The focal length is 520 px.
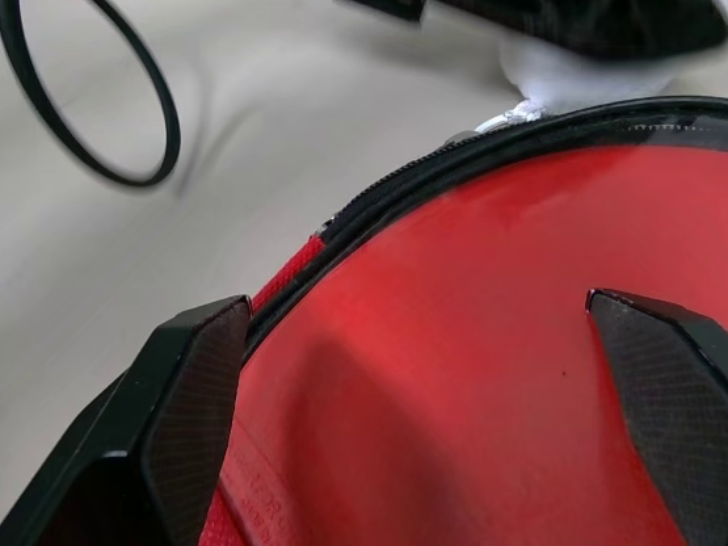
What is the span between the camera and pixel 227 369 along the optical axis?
8.9 cm

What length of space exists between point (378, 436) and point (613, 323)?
0.049 meters

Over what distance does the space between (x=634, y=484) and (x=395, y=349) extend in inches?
1.98

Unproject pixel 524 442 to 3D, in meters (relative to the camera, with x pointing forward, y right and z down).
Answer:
(0.096, 0.030, 0.032)

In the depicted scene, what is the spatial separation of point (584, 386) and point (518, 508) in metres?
0.027

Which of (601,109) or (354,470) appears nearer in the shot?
(354,470)

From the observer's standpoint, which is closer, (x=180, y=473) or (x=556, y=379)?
(x=180, y=473)

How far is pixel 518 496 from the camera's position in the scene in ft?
0.301

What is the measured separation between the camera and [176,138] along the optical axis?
20.4 cm

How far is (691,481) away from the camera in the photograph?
7.1 cm

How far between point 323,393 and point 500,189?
66mm

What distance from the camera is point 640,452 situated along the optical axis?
0.273 ft

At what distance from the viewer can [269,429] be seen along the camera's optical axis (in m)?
0.107

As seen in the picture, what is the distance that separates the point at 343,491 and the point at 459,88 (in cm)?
13.9

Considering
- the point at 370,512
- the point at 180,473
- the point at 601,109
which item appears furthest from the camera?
the point at 601,109

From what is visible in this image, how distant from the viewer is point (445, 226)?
0.416ft

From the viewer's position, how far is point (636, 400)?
0.085 metres

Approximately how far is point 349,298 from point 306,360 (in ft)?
0.057

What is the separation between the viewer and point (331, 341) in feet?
0.377

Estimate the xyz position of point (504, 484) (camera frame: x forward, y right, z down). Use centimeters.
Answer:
(9.3, 2.6, 3.9)

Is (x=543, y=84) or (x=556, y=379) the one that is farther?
(x=543, y=84)

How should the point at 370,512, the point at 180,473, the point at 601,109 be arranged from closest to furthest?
1. the point at 180,473
2. the point at 370,512
3. the point at 601,109

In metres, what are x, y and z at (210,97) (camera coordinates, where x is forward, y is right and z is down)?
(0.218, -0.065, -0.075)
